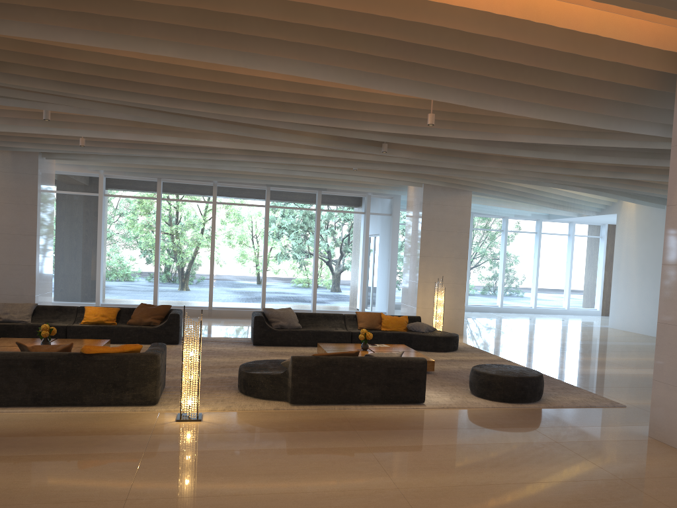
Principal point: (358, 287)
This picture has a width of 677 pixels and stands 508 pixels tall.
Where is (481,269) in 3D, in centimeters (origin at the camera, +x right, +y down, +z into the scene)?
(450, -67, 2146)

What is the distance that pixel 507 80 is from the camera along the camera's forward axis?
6000mm

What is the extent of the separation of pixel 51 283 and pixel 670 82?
1264 centimetres

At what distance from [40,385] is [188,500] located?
301cm

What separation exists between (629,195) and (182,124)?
437 inches

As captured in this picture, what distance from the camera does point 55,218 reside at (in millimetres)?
14614

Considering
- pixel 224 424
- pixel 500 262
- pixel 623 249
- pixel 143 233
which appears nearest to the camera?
pixel 224 424

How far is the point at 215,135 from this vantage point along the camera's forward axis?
9.71 metres

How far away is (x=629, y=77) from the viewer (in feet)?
20.3

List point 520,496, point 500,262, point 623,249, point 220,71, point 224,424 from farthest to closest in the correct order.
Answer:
point 500,262 > point 623,249 > point 220,71 > point 224,424 > point 520,496

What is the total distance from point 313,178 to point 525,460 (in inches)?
419

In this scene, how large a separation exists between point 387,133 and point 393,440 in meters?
4.69

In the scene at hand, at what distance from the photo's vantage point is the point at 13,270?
475 inches

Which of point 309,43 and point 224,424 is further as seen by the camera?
point 224,424

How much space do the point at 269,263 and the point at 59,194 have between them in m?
5.46

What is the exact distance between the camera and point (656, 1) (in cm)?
451

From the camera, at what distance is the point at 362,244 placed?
16.4 metres

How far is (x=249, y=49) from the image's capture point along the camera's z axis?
5301mm

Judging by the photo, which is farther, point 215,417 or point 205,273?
point 205,273

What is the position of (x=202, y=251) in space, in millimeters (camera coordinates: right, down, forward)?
(-4119, -954, 15463)

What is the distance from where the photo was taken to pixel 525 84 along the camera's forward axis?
6.41 m

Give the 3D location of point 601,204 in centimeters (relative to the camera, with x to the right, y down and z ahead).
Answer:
(734, -254, 1775)

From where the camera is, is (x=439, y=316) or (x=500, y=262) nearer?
(x=439, y=316)
